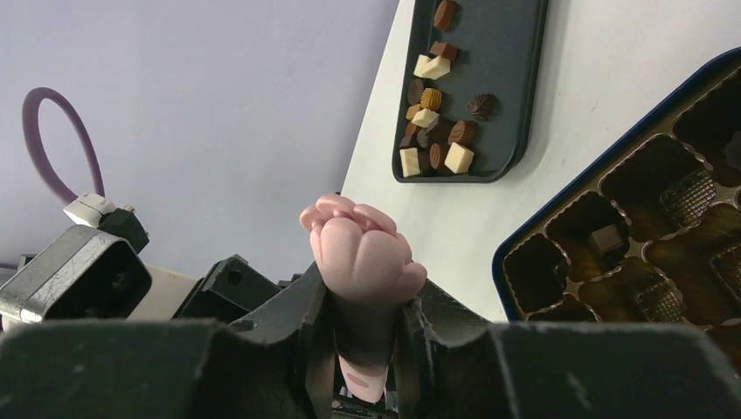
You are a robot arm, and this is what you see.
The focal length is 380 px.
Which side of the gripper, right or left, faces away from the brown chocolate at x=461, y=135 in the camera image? left
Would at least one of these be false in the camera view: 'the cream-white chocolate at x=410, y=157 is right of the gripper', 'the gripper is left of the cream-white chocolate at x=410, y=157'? no
